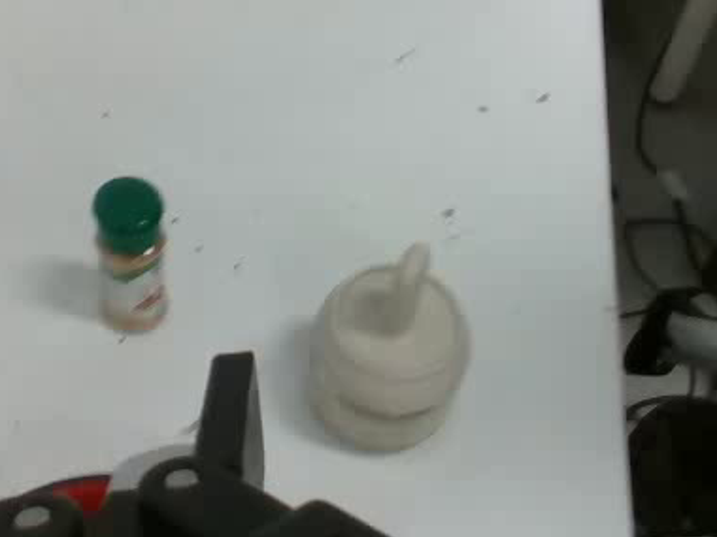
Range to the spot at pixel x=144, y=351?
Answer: 64.0 centimetres.
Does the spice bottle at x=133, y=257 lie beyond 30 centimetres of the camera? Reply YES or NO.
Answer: YES.
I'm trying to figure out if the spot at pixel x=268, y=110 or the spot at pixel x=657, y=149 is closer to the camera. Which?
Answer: The spot at pixel x=268, y=110.
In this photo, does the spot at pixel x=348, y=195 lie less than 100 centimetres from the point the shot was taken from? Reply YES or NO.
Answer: YES.
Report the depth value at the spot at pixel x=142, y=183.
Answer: 58.2 centimetres.
